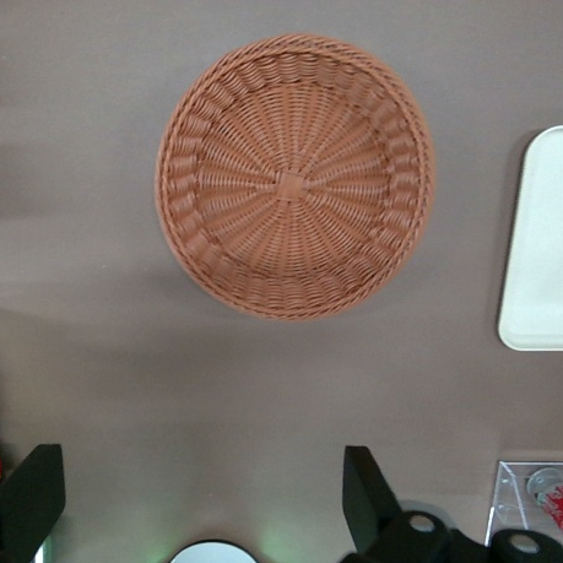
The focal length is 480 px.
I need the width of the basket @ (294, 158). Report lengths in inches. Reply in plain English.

Somewhere near 11 inches.

